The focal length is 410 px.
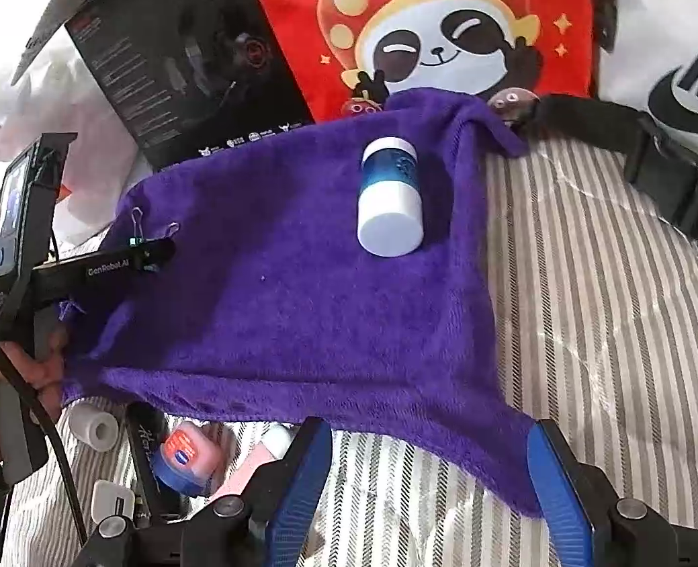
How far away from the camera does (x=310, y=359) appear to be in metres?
0.21

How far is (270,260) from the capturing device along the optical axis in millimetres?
274

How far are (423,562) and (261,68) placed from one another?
1.173 feet

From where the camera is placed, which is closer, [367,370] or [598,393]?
[598,393]

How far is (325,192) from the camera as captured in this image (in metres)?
0.29

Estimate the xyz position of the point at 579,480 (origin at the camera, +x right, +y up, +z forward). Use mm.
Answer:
(49, -43, 72)

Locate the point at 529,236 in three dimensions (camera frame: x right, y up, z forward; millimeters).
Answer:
(101, 28, 217)

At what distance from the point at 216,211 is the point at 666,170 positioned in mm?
331

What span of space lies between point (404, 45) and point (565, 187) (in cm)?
14.9

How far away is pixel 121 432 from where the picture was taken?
0.25 meters

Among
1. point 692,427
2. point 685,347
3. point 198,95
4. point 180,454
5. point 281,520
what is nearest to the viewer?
point 281,520

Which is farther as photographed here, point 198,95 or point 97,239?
point 97,239

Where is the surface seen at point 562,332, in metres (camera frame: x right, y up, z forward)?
(0.101, -0.023, 0.177)

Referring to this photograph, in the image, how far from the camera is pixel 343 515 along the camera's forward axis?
0.538ft

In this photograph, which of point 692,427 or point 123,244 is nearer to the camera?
point 692,427

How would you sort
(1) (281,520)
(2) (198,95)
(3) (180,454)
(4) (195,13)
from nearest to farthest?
(1) (281,520) → (3) (180,454) → (4) (195,13) → (2) (198,95)

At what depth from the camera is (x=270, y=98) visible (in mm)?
336

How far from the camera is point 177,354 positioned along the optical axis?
25.8cm

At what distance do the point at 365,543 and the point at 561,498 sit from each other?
0.11m

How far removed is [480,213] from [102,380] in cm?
25.5

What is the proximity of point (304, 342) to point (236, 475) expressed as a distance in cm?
8.0

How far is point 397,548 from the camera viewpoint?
5.78 inches

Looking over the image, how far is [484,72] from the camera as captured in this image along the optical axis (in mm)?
258
